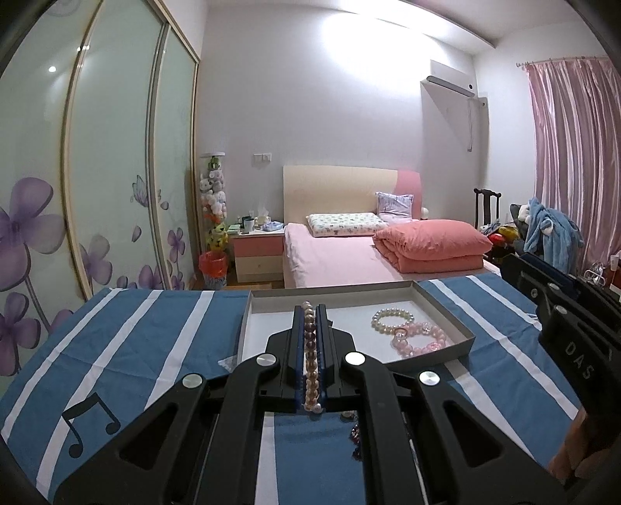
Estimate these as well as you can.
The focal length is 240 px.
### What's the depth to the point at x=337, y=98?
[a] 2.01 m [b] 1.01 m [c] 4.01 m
[a] 2.01 m

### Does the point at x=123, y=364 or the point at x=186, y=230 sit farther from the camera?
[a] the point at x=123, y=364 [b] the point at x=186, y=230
[b] the point at x=186, y=230

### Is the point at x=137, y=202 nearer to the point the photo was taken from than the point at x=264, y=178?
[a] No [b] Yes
[b] Yes

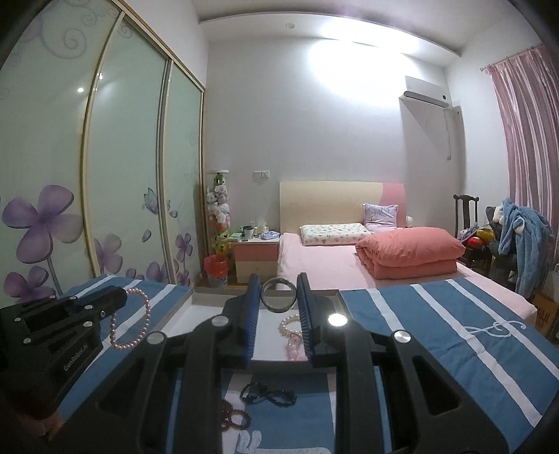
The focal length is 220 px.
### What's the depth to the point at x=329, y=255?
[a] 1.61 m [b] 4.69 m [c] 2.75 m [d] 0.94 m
[a] 1.61 m

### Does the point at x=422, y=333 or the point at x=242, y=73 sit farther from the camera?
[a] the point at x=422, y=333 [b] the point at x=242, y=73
[b] the point at x=242, y=73

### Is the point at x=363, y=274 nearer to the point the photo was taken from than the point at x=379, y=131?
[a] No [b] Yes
[b] Yes

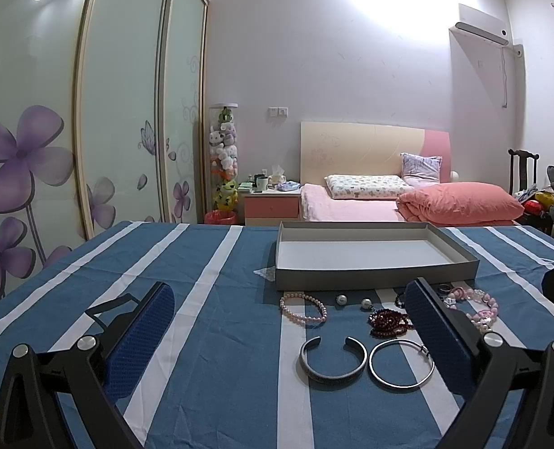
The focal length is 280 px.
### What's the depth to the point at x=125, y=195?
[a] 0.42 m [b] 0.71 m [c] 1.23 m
[c] 1.23 m

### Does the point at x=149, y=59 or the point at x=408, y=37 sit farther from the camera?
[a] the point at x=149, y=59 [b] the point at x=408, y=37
[b] the point at x=408, y=37

